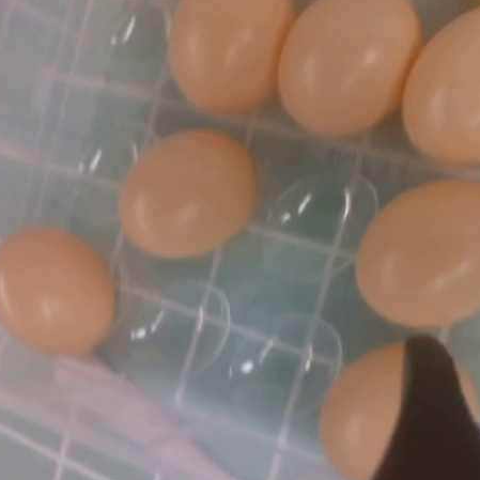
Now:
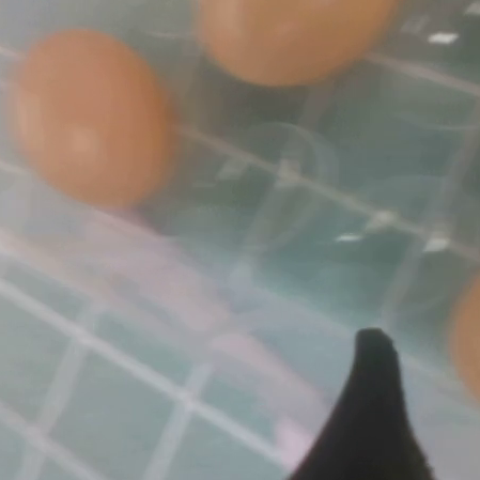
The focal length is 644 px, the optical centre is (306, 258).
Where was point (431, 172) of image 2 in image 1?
[303, 308]
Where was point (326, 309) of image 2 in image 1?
[243, 417]
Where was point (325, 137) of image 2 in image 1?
[228, 288]
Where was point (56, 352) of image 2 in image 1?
[41, 476]
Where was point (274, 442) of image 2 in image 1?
out of view
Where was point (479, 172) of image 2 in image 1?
[335, 305]
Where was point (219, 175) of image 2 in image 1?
[156, 323]
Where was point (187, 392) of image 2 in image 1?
out of view
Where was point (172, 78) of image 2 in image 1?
[115, 254]
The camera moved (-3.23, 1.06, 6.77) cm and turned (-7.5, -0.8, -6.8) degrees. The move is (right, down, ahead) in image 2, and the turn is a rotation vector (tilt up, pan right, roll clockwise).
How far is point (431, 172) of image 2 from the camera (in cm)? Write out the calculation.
Same point in image 1: (303, 308)
Lens distortion: small
Corrected for the turn = (303, 308) rotated by (7.5, 0.8, 6.8) degrees = (311, 224)
Disparity in x = 311 - 431 = -120 px
Pixels from centre = 311 - 306 = 5 px
Depth = (focal length · move right - pixels from centre · move ahead) / disparity = (644 · (-3.23) - 5 · 6.77) / (-120) = (-2080.12 - 33.85) / (-120) = -2113.97 / (-120) = 17.6 cm
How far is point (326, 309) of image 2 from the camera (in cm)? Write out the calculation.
Same point in image 1: (243, 417)
Lens distortion: small
Corrected for the turn = (243, 417) rotated by (7.5, 0.8, 6.8) degrees = (240, 322)
Disparity in x = 240 - 326 = -86 px
Pixels from centre = 240 - 306 = -66 px
Depth = (focal length · move right - pixels from centre · move ahead) / disparity = (644 · (-3.23) - (-66) · 6.77) / (-86) = (-2080.12 - (-446.82)) / (-86) = -1633.3 / (-86) = 19.0 cm
